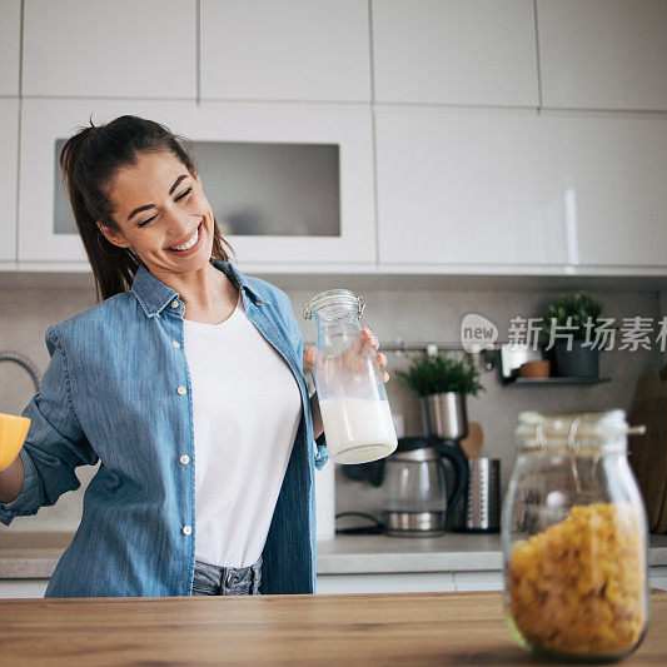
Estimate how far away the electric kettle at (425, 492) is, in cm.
210.9
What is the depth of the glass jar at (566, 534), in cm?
53.7
